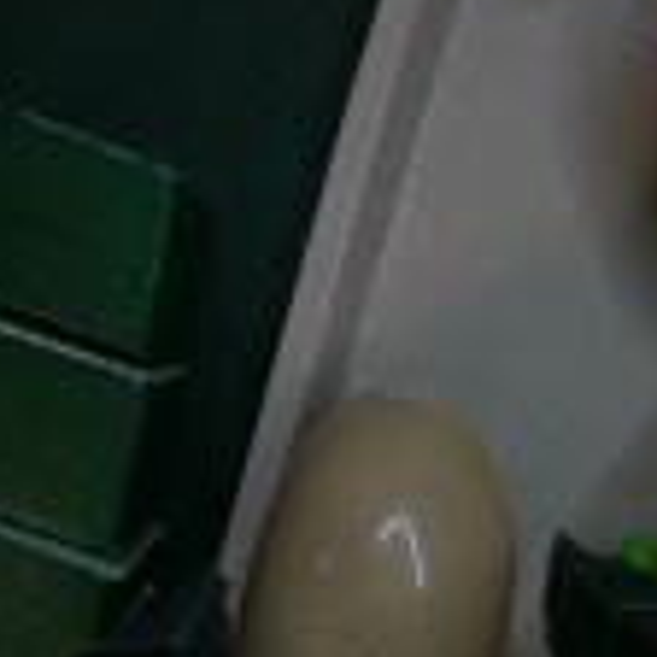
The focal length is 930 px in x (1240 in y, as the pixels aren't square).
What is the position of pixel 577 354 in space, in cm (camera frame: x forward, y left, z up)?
(20.3, -5.5, -0.5)

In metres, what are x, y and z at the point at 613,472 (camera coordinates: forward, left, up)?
(0.201, -0.063, -0.024)

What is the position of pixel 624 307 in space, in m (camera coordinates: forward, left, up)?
(0.202, -0.065, 0.003)

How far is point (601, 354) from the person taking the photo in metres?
0.202

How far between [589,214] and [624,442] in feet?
0.126

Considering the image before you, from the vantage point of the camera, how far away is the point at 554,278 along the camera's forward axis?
0.669ft

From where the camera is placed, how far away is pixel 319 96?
8.38 inches

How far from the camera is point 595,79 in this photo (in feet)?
0.673

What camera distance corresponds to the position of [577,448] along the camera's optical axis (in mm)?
202

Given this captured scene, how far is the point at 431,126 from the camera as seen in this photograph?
20.8 centimetres

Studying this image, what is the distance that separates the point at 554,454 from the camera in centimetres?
20.2

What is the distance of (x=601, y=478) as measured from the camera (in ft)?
0.660

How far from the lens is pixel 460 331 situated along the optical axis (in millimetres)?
205
